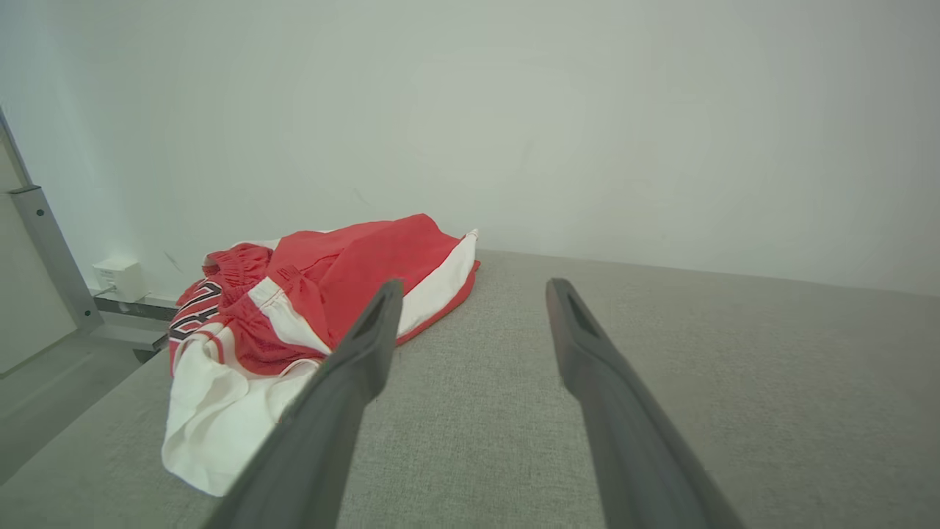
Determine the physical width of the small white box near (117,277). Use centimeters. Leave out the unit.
9.7
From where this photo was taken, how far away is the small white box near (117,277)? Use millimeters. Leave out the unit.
775
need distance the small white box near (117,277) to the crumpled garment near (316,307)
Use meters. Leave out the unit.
0.876
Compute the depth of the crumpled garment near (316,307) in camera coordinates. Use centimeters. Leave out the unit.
25.4
